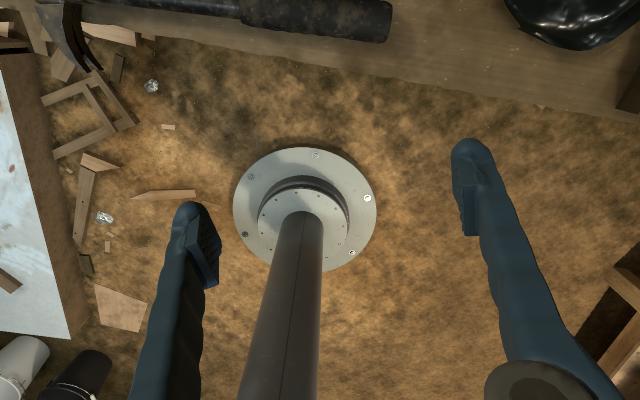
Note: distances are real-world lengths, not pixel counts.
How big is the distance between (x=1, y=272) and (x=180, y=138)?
891mm

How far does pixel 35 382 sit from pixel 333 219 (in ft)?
6.402

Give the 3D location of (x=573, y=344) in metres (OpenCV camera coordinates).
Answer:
(0.053, 0.030, 0.070)

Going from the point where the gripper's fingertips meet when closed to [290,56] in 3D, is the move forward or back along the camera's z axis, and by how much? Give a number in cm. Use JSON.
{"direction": "forward", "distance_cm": 16.0}

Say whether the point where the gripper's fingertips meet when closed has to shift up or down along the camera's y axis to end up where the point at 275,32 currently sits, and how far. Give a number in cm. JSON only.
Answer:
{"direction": "up", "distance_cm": 16.2}

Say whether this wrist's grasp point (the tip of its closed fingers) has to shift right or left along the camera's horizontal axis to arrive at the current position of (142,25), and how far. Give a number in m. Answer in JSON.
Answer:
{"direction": "left", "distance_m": 0.178}

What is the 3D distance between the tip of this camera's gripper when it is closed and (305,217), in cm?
93.1

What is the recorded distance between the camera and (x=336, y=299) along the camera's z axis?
1495mm

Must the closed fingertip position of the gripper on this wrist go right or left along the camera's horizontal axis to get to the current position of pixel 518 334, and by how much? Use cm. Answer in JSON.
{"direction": "right", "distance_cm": 4.1}

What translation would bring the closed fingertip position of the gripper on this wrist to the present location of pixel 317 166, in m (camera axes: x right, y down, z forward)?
(-0.013, -0.115, 0.993)

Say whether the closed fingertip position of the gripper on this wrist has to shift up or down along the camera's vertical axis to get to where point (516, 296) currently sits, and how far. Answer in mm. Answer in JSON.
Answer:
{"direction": "down", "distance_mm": 26}

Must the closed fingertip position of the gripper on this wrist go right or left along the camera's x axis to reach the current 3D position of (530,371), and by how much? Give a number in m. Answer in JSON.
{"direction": "right", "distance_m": 0.036}

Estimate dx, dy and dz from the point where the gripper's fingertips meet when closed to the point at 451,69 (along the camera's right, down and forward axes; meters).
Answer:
(0.128, -0.130, 0.161)

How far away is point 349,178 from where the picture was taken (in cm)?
118.6

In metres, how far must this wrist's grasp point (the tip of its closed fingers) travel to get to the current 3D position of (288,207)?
0.968

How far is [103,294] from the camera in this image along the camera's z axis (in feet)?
4.981

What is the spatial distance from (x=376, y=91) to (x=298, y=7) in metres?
0.849

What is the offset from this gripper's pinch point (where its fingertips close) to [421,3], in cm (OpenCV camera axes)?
(9.0, -18.2, 13.7)

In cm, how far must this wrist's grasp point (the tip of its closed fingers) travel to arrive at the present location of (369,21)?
19.9

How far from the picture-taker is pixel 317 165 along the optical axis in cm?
116.8
